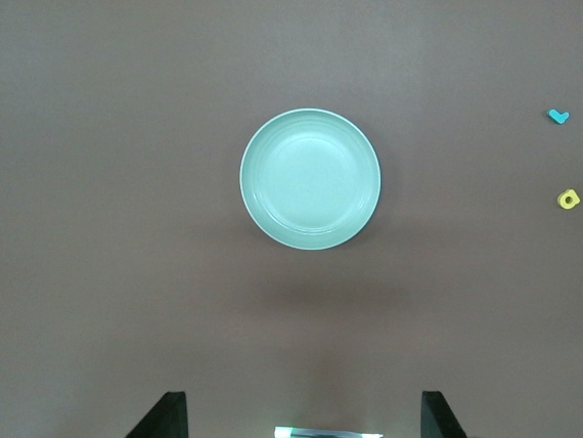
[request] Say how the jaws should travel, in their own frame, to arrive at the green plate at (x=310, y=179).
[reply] 0.8 in to the left, then 5.0 in up, then 16.7 in forward
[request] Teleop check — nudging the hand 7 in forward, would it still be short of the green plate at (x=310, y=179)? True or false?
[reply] true
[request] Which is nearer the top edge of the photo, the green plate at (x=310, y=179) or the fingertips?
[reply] the green plate at (x=310, y=179)
